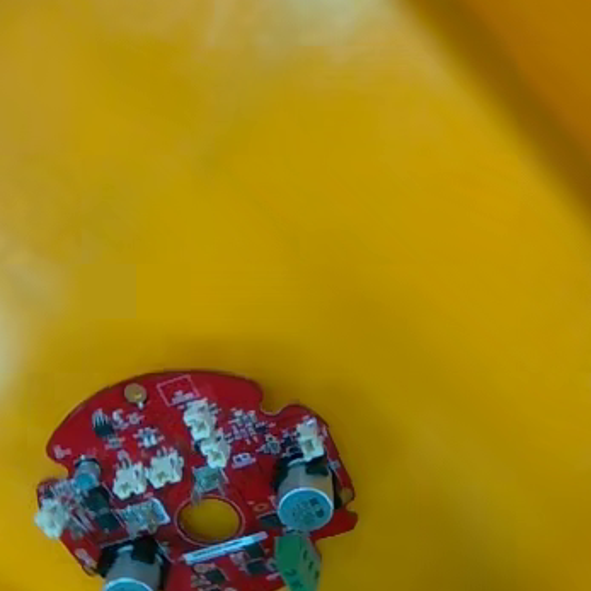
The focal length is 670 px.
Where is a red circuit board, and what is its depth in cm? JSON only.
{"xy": [138, 419], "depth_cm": 18.8}
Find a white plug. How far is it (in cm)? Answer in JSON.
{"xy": [126, 481], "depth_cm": 19.0}
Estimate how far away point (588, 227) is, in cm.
18.9
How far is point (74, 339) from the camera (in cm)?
19.5
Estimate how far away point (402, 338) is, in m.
0.198
